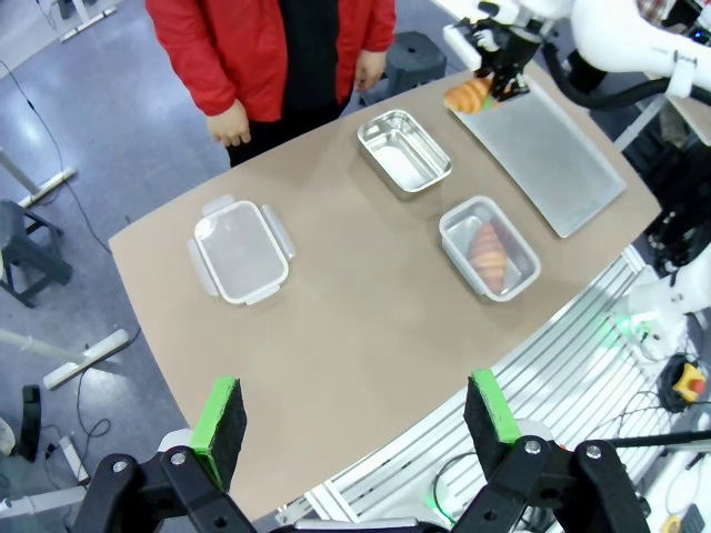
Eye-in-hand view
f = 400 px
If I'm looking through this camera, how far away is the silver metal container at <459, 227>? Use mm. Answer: 771
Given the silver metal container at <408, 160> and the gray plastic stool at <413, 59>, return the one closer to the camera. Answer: silver metal container
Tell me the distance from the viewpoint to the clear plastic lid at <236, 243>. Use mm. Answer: 722
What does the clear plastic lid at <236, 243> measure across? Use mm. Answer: 135
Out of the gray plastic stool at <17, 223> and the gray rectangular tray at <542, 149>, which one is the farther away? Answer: gray plastic stool
